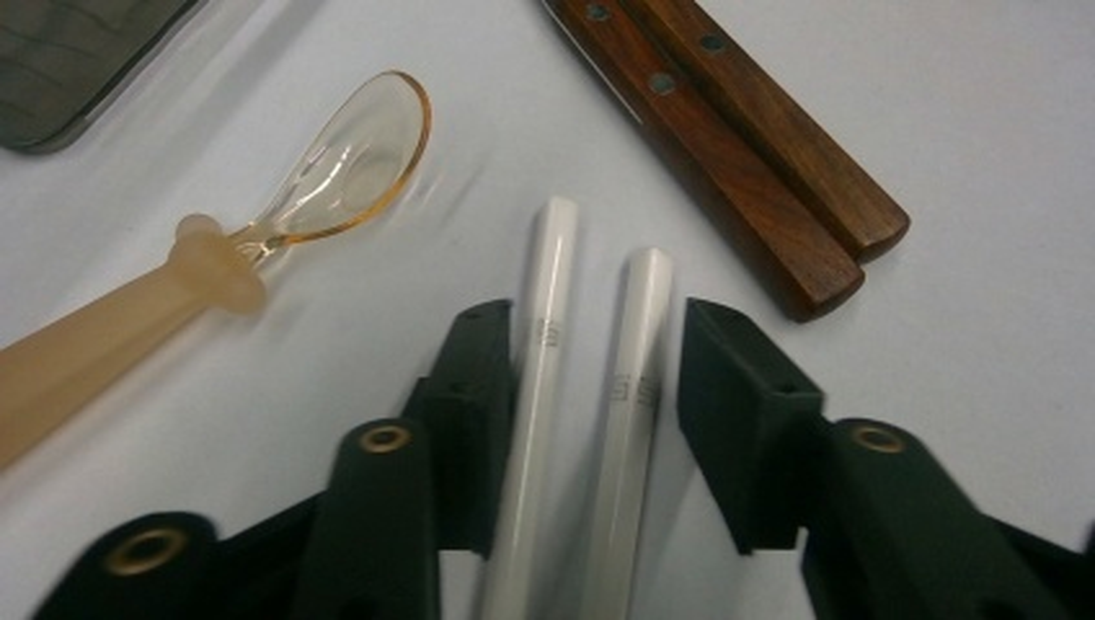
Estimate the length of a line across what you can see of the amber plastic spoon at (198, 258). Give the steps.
Actual span ≈ 1.9 cm
Edges: (178, 231), (236, 310)
Span in pixels = sqrt((236 - 178)^2 + (310 - 231)^2) = 98 px
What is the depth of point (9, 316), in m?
0.12
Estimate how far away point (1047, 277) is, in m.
0.13
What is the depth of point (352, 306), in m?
0.12
